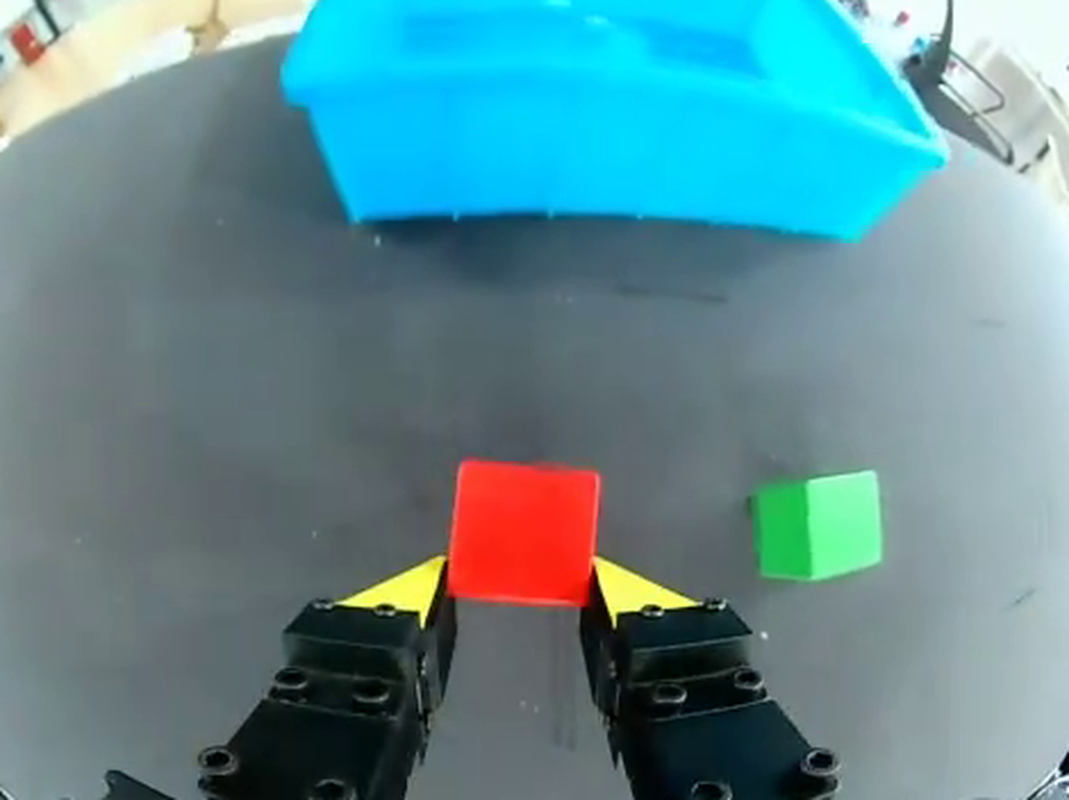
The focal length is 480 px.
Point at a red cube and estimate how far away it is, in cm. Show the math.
Position in the image: (521, 532)
Opposite edges: (450, 528), (597, 541)
Apparent span = sqrt((597 - 450)^2 + (541 - 528)^2) = 148 px
Actual span: about 3.6 cm
Distance = focal length * actual span / apparent span = 480 * 3.6 / 148 = 11.7 cm
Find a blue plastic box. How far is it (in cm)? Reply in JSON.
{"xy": [590, 167], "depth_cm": 14.3}
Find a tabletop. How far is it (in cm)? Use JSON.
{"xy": [183, 510], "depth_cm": 13.0}
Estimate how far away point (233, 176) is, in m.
0.17
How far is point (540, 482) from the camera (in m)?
0.11
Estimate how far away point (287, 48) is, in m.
0.20
